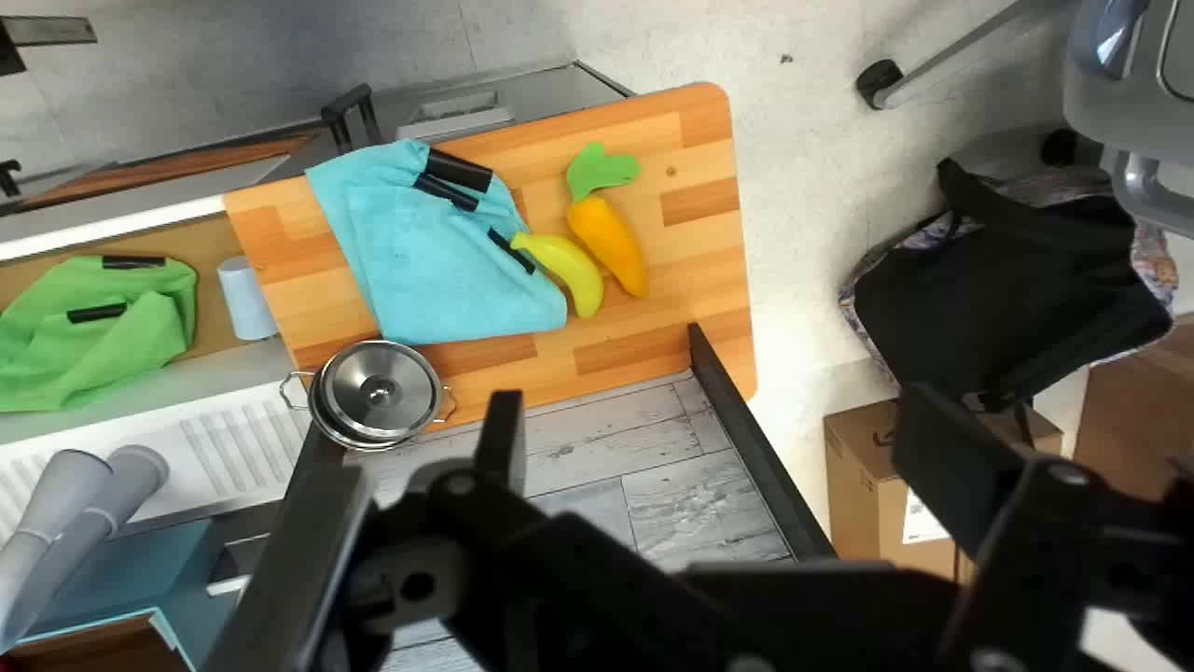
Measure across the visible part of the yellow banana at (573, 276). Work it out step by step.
Physical size ≈ 7.8 cm
Endpoints: (533, 233), (600, 305)
Size in pixels = sqrt((600 - 533)^2 + (305 - 233)^2) = 98 px
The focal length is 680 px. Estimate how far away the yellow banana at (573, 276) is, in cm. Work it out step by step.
Depth = focal length * physical size / size in pixels = 680 * 7.8 / 98 = 54.1 cm
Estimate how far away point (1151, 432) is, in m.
1.23
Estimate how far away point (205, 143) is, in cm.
100.7
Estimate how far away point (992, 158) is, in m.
1.14
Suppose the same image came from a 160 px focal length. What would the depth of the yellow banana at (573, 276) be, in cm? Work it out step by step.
Depth = focal length * physical size / size in pixels = 160 * 7.8 / 98 = 12.7 cm
